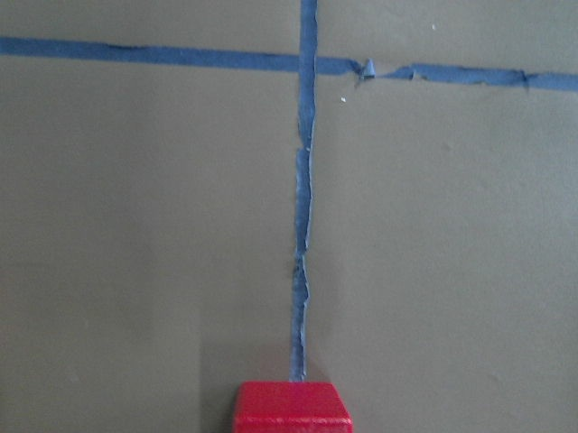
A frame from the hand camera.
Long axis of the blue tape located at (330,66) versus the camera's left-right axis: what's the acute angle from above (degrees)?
2°.
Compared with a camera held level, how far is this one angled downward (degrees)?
84°.
